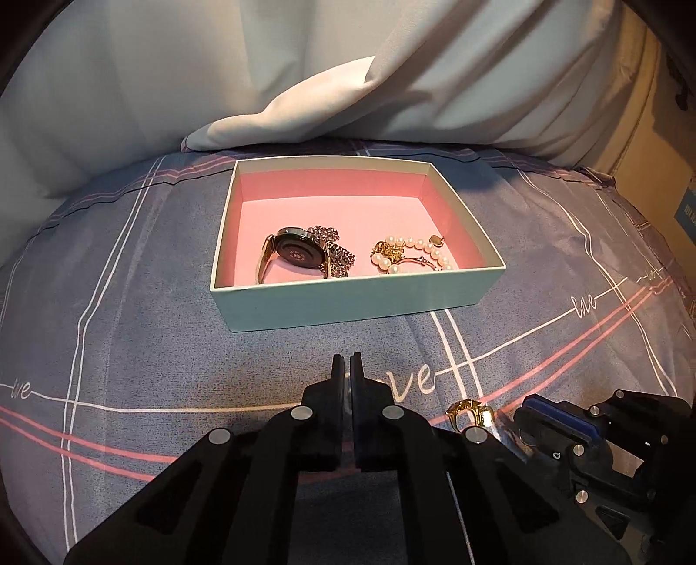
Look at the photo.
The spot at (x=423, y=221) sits 26.5cm from the camera.
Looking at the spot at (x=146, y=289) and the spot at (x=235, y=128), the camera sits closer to the spot at (x=146, y=289).
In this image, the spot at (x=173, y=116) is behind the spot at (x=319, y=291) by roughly 11.0cm.
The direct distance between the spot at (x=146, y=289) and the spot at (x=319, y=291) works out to 15.9cm.
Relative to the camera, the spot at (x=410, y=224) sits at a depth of 26.0cm.
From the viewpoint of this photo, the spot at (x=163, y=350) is 15.1cm away.
